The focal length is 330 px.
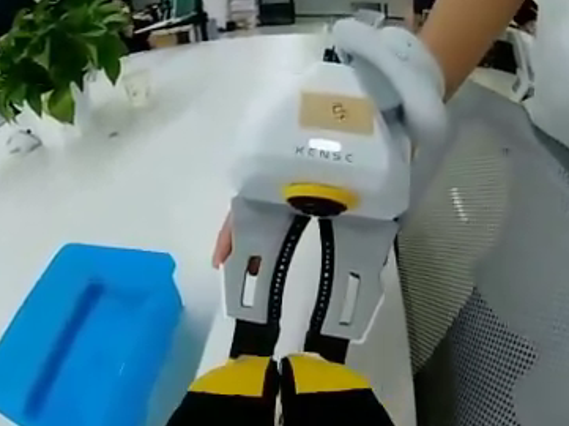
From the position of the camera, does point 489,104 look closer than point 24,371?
No

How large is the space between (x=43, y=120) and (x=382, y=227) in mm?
708

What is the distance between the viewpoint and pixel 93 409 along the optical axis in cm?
18.4

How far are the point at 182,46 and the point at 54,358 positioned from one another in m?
1.642

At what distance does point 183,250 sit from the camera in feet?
1.071

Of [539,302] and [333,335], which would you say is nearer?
[333,335]

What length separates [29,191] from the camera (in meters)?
0.446

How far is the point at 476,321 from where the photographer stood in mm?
237

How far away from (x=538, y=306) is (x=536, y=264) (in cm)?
3.3

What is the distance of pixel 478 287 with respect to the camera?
24.8 centimetres

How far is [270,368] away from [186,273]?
212mm

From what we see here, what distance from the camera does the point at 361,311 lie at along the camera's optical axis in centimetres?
15.7

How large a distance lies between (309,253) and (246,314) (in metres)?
0.159

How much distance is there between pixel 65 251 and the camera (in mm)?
252

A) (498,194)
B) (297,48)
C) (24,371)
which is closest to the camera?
(24,371)

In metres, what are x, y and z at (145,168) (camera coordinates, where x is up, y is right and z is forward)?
(0.068, -0.209, 0.469)

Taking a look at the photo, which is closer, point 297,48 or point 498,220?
point 498,220

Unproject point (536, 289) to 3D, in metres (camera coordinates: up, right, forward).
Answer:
(-0.059, 0.191, 0.194)

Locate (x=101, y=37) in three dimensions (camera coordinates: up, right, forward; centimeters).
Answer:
(31.3, -32.5, 46.8)

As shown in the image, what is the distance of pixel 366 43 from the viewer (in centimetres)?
11.0

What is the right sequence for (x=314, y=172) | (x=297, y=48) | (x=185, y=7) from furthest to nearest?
1. (x=185, y=7)
2. (x=297, y=48)
3. (x=314, y=172)

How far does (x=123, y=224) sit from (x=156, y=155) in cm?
17.6

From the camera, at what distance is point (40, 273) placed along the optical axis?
0.980 feet
